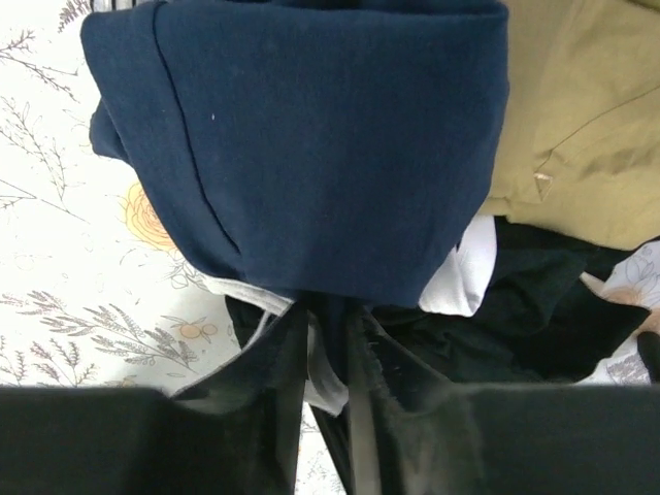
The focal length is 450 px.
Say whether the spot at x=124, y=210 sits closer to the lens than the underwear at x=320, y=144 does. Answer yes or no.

no

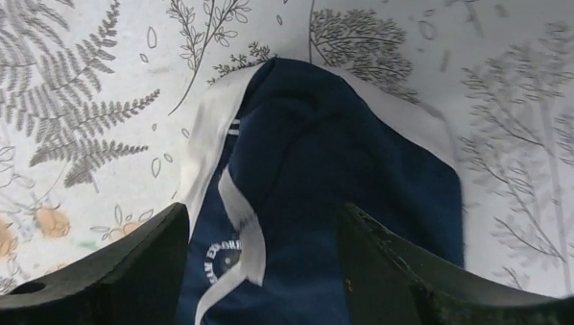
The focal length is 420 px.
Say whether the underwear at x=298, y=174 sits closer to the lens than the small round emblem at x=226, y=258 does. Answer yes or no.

yes

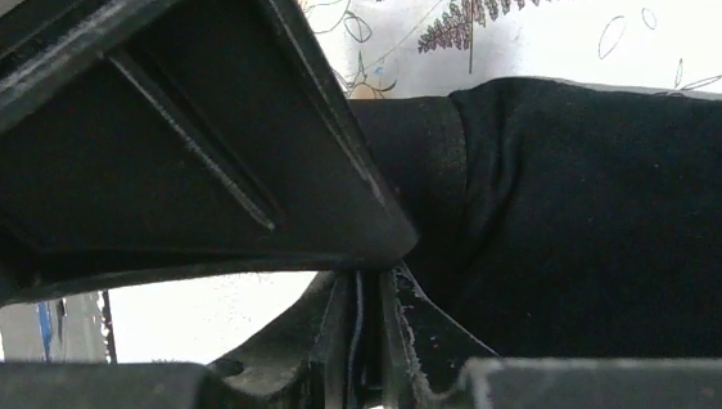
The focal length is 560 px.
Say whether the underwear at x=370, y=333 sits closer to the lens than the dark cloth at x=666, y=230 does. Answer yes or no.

no

